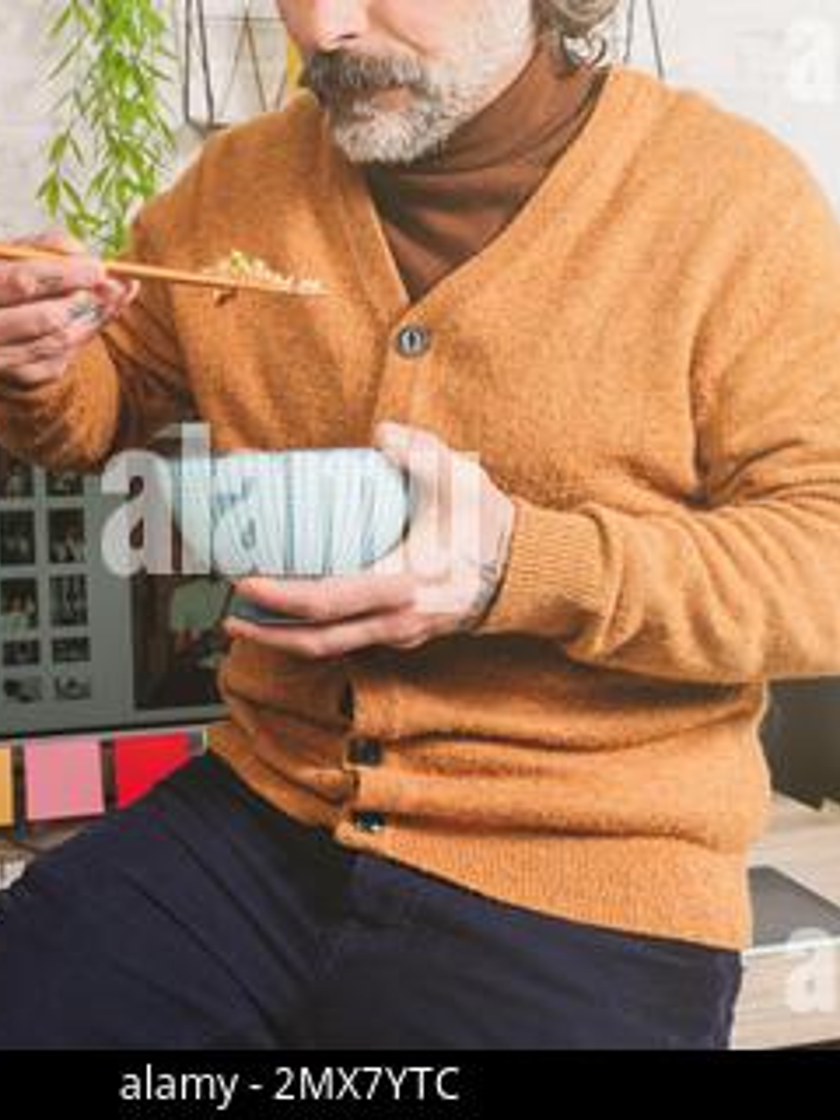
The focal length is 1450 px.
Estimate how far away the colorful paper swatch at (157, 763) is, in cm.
132.6
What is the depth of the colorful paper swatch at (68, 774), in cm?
132.5
